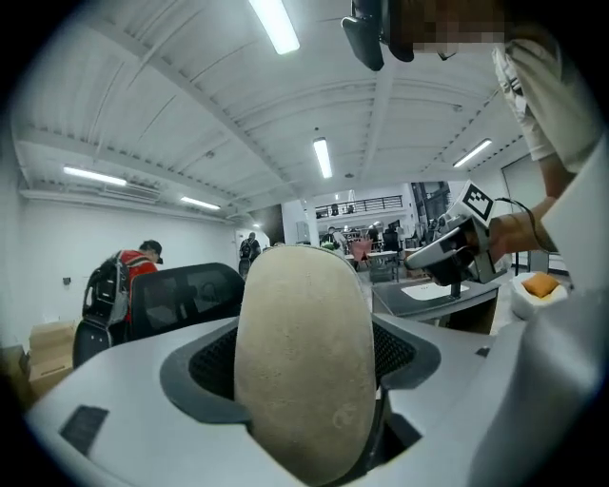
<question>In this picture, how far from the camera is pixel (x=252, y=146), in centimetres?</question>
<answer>It's 191.1 cm away.</answer>
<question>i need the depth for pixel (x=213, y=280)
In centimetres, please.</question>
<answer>Its depth is about 39.4 cm.</answer>
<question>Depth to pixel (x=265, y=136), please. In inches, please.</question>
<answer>It's 73.9 in away.</answer>
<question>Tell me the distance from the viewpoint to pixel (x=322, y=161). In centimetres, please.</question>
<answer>About 225.3 cm.</answer>
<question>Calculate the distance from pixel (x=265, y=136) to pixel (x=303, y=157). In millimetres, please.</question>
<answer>That's roughly 911 mm.</answer>
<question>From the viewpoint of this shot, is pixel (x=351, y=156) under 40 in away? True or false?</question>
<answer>False.</answer>
